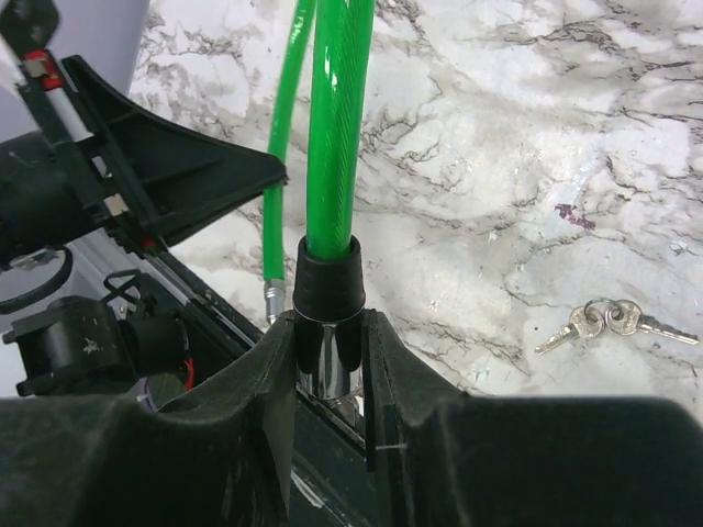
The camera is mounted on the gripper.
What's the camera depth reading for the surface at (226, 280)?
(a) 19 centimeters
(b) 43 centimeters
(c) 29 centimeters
(b)
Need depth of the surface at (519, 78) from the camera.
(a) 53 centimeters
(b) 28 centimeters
(b)
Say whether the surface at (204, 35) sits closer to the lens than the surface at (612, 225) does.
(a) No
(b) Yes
(a)
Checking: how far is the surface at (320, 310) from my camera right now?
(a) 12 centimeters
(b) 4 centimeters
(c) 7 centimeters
(a)
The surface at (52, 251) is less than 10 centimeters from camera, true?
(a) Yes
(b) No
(b)
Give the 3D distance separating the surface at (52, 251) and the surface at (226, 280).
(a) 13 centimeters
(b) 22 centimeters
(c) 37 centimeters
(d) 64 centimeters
(b)
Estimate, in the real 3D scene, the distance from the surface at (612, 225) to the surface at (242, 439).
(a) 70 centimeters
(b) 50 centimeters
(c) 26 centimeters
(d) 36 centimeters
(c)
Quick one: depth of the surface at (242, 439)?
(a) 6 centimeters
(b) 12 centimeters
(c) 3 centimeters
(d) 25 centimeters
(a)
